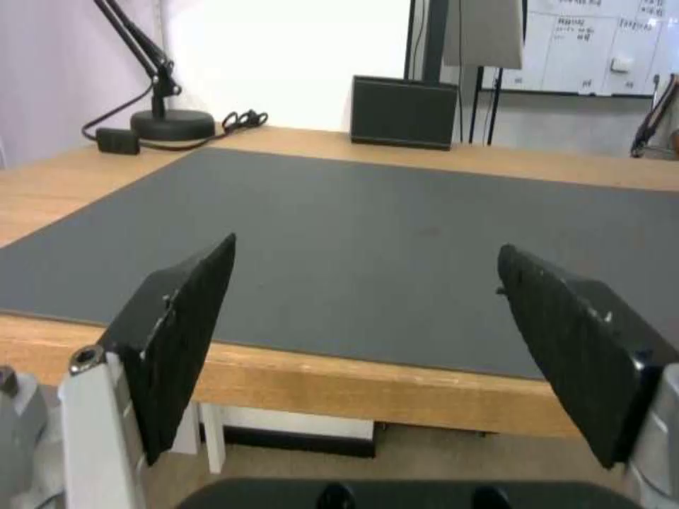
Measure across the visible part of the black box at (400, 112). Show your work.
True size ≈ 20.0 cm
Edges: (351, 108), (454, 117)
Size in the image = √((454 - 351)² + (117 - 108)²) = 103 px
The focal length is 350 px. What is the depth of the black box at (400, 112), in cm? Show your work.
Distance from the camera = focal length × true size / size in the image = 350 × 20.0 / 103 = 68.0 cm
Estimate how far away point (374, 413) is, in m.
0.213
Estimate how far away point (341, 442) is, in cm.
111.4
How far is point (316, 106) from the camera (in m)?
0.792
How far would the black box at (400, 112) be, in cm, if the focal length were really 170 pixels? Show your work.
Distance from the camera = focal length × true size / size in the image = 170 × 20.0 / 103 = 33.0 cm
